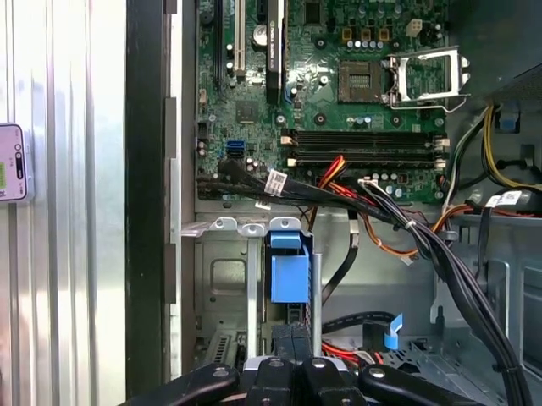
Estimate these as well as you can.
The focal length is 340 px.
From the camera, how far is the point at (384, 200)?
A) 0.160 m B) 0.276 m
B

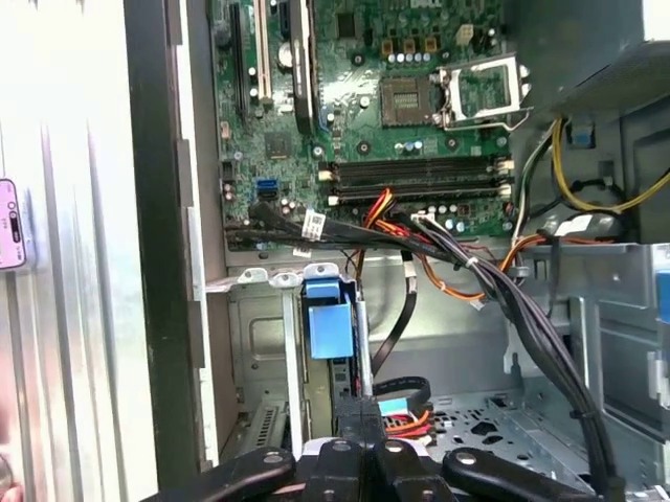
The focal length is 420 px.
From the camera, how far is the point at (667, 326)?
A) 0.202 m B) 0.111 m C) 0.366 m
A

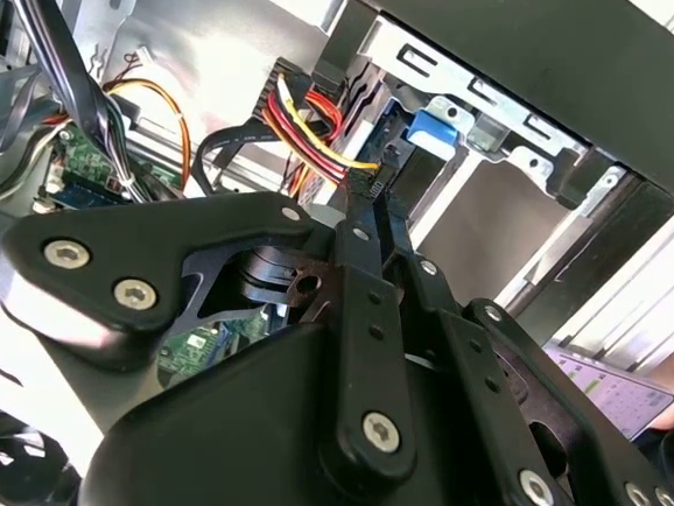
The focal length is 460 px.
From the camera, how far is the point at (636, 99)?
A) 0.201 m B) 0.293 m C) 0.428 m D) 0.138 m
D

